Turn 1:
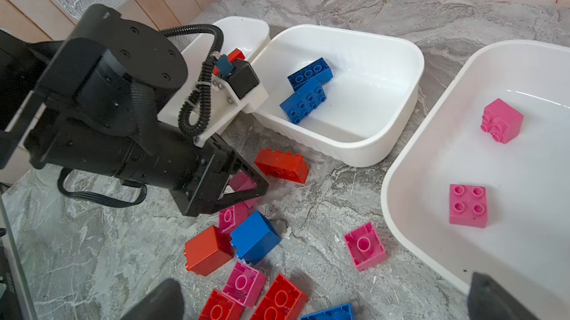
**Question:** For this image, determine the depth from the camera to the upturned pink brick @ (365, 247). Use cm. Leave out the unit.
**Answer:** 29

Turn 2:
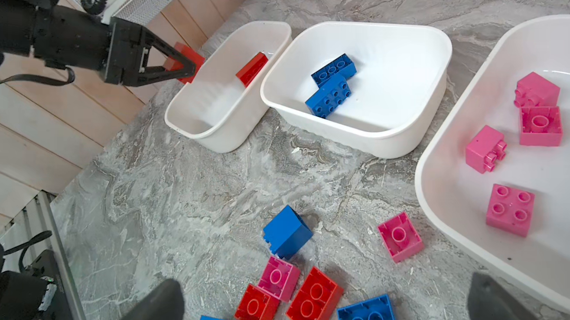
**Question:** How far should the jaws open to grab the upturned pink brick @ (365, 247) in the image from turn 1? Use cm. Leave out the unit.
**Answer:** 3

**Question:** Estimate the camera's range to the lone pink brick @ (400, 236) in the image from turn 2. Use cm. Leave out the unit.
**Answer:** 28

